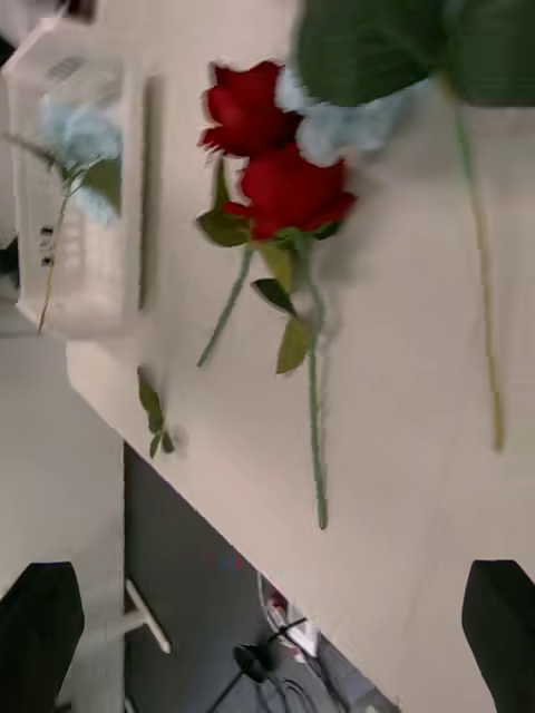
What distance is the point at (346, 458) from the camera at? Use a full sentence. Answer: Along the camera's viewing axis, the point at (346, 458) is 355 millimeters out.
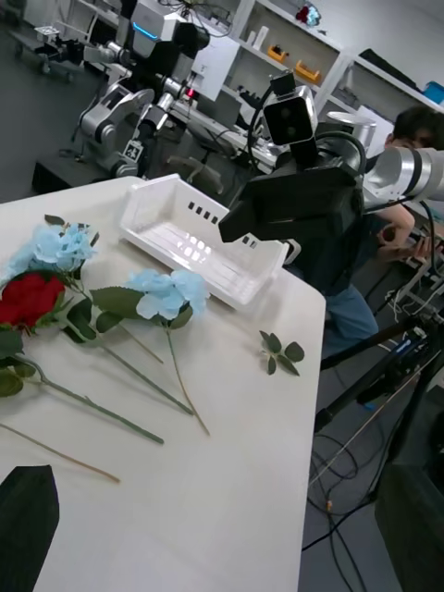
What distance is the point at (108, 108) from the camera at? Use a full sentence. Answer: Along the camera's viewing axis, the point at (108, 108) is 1961 millimeters out.
